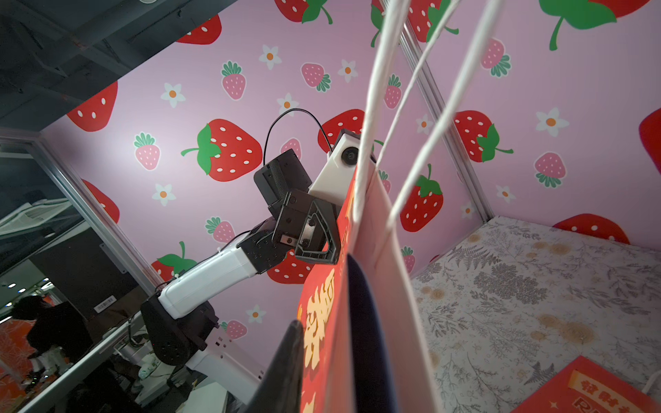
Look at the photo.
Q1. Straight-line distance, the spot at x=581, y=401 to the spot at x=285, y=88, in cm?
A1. Roughly 85.4 cm in a straight line.

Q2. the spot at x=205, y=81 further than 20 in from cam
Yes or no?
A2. Yes

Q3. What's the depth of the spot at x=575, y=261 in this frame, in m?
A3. Close to 0.520 m.

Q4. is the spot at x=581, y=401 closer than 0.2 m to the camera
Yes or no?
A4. No

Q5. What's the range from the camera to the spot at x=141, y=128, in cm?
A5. Estimated at 65.2 cm.

